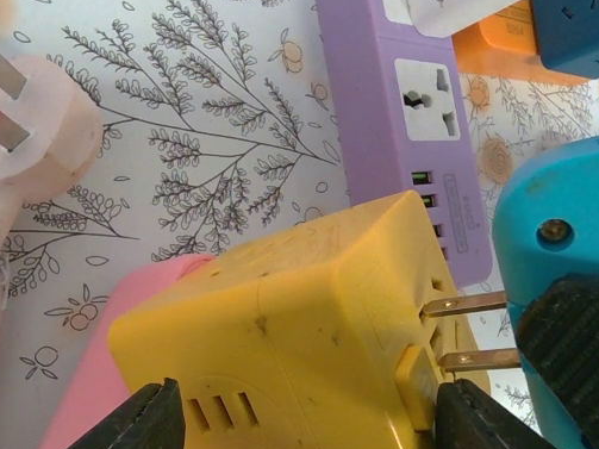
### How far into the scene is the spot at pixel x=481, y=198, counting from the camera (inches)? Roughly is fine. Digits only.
9

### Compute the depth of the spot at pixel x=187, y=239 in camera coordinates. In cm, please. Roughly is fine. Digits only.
18

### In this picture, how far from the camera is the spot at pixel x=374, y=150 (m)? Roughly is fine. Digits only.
0.21

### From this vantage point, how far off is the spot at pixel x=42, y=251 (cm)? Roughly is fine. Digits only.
15

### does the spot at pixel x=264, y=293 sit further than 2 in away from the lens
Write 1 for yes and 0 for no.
1

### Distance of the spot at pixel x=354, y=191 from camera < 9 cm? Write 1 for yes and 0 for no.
0

